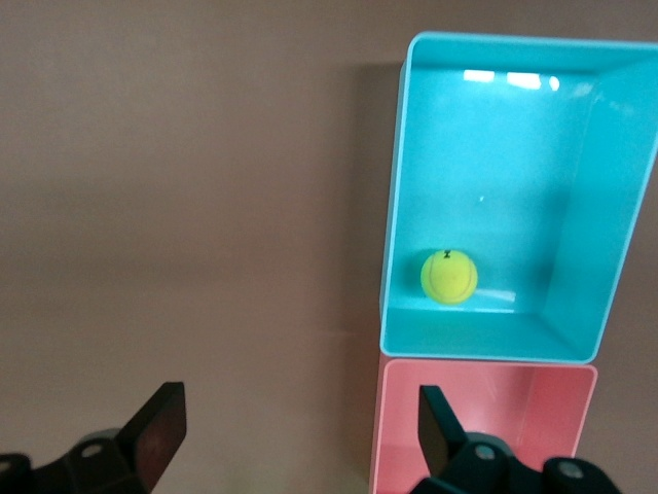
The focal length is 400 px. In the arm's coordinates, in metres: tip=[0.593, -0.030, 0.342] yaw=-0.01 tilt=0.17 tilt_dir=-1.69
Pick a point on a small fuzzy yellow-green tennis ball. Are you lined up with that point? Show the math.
Small fuzzy yellow-green tennis ball: pixel (448, 273)
Where the gripper would land: (325, 219)
Gap right in the picture ~ 0.142 m
Gap up in the picture ~ -0.052 m
Picture right, in the arm's axes = (cos(yaw), sin(yaw)) = (cos(-0.01), sin(-0.01)) = (1.000, -0.010)
Picture up, in the arm's axes = (-sin(yaw), cos(yaw)) = (0.010, 1.000)
Move = gap right * picture right + gap up * picture up = 0.142 * (1.000, -0.010) + (-0.052) * (0.010, 1.000) = (0.141, -0.053) m
Target = tip + move = (0.593, -0.030) + (0.141, -0.053) = (0.734, -0.083) m
Length of the move = sqrt(0.141**2 + (-0.053)**2) = 0.151 m
Lined up (within 0.02 m)? 0.151 >= 0.02, so no
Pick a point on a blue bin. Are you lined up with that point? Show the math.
Blue bin: pixel (524, 156)
Where the gripper would land: (325, 219)
Gap right in the picture ~ 0.237 m
Gap up in the picture ~ 0.074 m
Picture right, in the arm's axes = (cos(yaw), sin(yaw)) = (cos(-0.01), sin(-0.01)) = (1.000, -0.010)
Picture up, in the arm's axes = (-sin(yaw), cos(yaw)) = (0.010, 1.000)
Move = gap right * picture right + gap up * picture up = 0.237 * (1.000, -0.010) + 0.074 * (0.010, 1.000) = (0.238, 0.072) m
Target = tip + move = (0.593, -0.030) + (0.238, 0.072) = (0.831, 0.042) m
Length of the move = sqrt(0.238**2 + 0.072**2) = 0.249 m
Lined up (within 0.02 m)? 0.249 >= 0.02, so no
